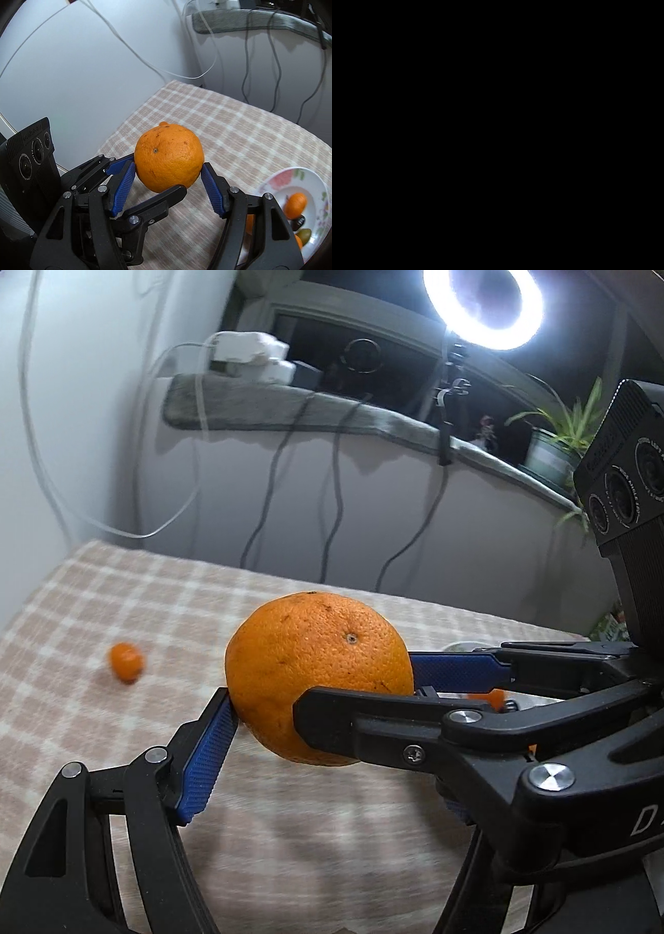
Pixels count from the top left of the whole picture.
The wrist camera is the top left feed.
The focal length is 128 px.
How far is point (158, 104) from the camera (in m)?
0.358
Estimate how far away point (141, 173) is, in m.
0.112
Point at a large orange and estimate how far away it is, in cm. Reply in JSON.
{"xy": [168, 157], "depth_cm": 10.3}
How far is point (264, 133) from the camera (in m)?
0.188
